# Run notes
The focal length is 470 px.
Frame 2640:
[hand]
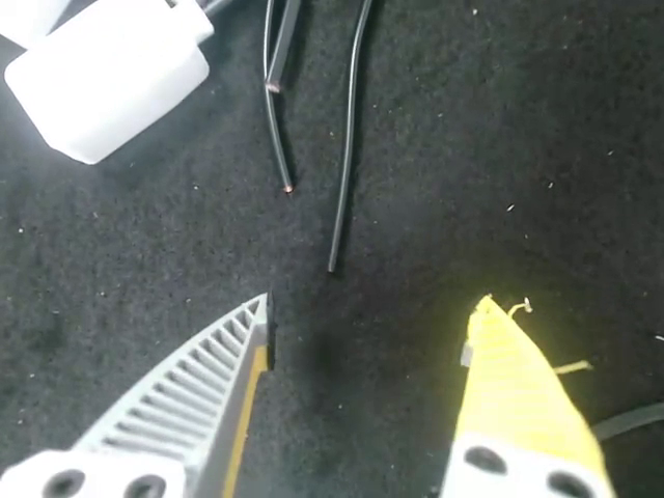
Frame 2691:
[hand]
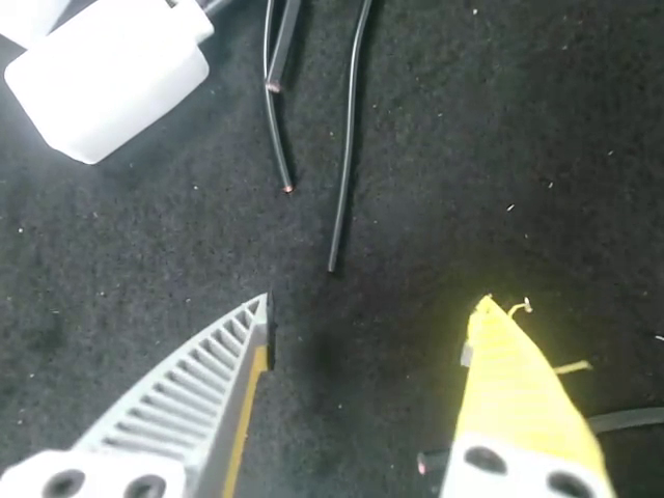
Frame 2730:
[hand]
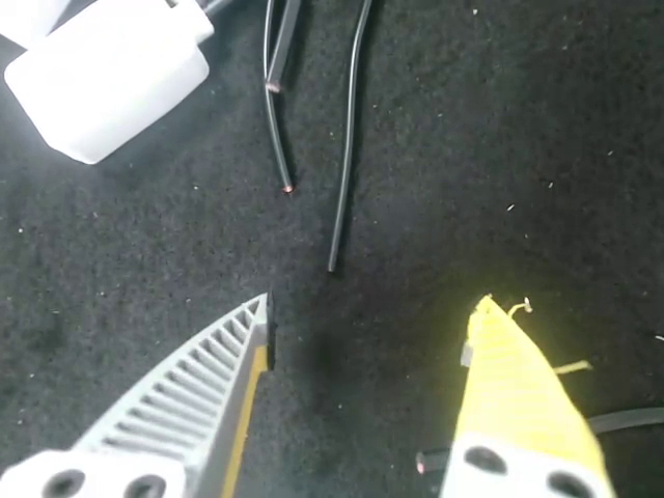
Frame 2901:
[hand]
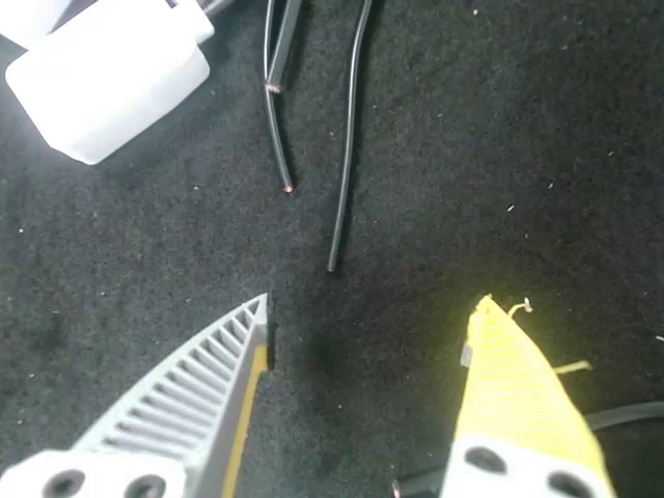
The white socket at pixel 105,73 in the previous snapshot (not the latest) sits 127 mm from the camera.
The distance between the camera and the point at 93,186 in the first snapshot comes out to 154 mm.
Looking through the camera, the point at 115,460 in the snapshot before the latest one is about 69 mm away.
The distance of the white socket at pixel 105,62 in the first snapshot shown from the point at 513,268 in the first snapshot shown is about 128 mm.
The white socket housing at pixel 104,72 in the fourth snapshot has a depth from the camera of 127 mm.
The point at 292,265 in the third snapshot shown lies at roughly 145 mm from the camera.
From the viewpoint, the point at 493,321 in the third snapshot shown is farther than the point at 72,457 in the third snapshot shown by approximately 45 mm.
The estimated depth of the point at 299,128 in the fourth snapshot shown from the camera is 149 mm.
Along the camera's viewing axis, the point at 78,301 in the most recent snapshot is 150 mm out.
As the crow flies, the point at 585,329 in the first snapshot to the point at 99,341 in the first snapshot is 146 mm.
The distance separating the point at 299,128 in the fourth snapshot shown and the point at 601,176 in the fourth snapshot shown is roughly 91 mm.
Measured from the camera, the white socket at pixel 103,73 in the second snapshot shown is 127 mm away.
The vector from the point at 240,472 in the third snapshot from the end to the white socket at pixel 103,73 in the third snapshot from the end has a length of 119 mm.
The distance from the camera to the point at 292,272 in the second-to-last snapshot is 145 mm.
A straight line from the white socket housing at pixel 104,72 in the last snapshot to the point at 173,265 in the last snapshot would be 58 mm long.
